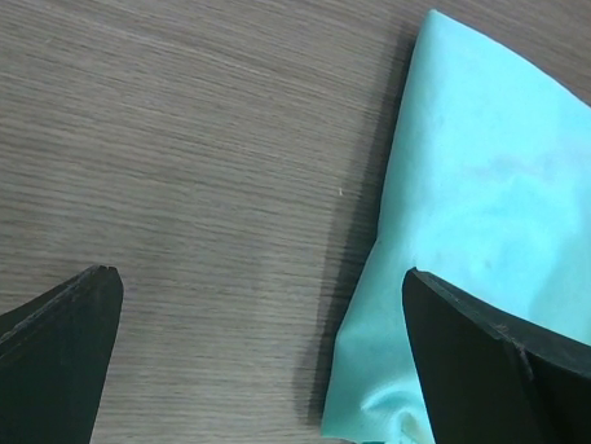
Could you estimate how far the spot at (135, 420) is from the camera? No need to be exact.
210 mm
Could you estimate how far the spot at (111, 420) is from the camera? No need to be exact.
205 mm
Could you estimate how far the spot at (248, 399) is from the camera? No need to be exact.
235 mm
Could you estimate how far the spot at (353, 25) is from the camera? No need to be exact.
280 mm
